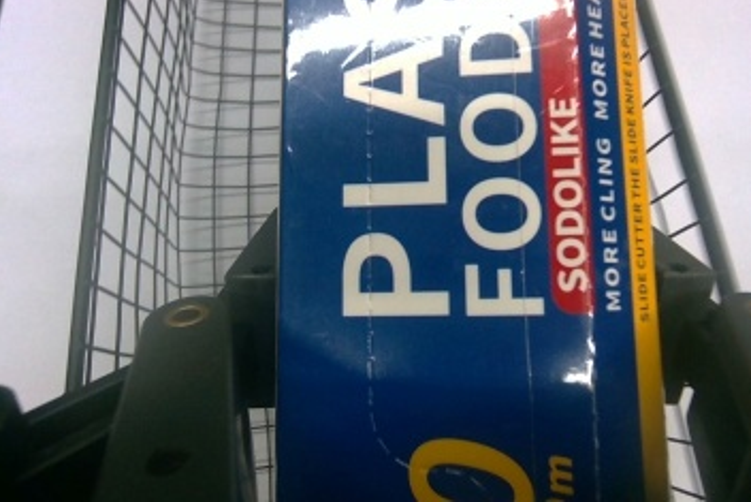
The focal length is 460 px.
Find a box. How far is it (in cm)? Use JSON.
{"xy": [470, 359], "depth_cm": 7.0}
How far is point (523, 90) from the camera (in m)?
0.074
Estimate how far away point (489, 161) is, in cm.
7.4
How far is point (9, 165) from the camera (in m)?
0.178
